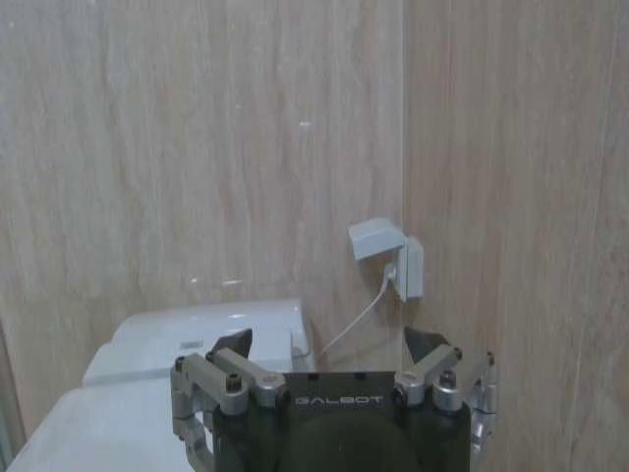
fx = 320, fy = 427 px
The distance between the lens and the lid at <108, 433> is 0.45 m.
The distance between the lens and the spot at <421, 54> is 0.63 m.
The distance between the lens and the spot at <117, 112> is 0.73 m.
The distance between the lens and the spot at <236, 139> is 0.75 m.
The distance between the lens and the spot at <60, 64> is 0.71 m.
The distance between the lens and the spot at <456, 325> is 0.52 m.
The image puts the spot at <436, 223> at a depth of 0.58 m.
